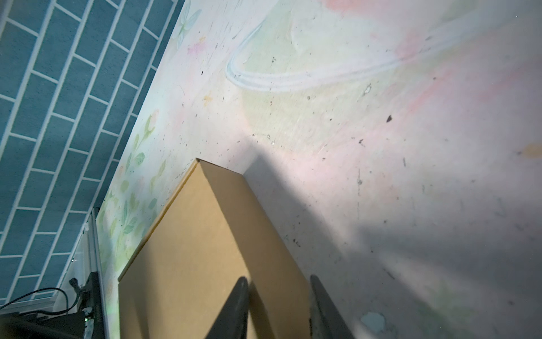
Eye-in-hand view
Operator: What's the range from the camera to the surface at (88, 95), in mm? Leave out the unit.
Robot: 437
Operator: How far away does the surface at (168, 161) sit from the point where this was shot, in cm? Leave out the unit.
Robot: 30.8
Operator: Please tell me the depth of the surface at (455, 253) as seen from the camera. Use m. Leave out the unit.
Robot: 0.093
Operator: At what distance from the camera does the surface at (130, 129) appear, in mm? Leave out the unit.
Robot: 514
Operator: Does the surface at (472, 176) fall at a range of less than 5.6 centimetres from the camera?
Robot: no
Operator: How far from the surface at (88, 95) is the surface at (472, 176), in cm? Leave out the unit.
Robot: 65.2
